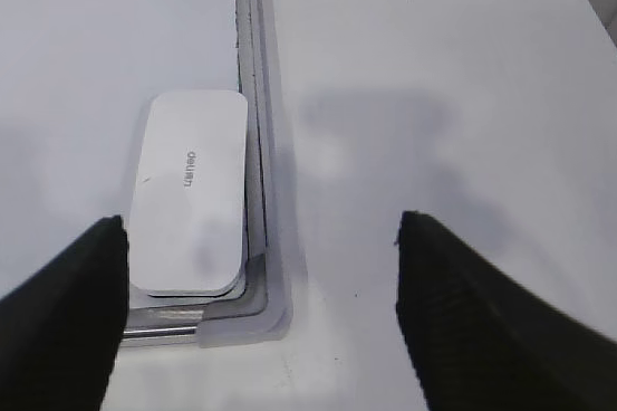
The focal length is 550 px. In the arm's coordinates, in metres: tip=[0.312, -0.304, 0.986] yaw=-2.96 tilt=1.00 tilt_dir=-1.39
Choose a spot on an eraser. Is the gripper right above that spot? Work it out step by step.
Eraser: at (188, 189)
Going straight down, the gripper lands at: (255, 387)
Error right in the picture ≈ -0.037 m
Error up in the picture ≈ 0.098 m
Picture right, in the arm's axes = (cos(yaw), sin(yaw)) = (cos(-2.96), sin(-2.96)) = (-0.984, -0.181)
Picture up, in the arm's axes = (-sin(yaw), cos(yaw)) = (0.181, -0.984)
Move = error right × picture right + error up × picture up = -0.037 × (-0.984, -0.181) + 0.098 × (0.181, -0.984) = (0.054, -0.090) m
Goal = tip + move = (0.312, -0.304) + (0.054, -0.090) = (0.366, -0.394) m
Length of the move = √(0.054² + (-0.090)²) = 0.105 m
Lined up (within 0.02 m)? 0.105 ≥ 0.02, so no
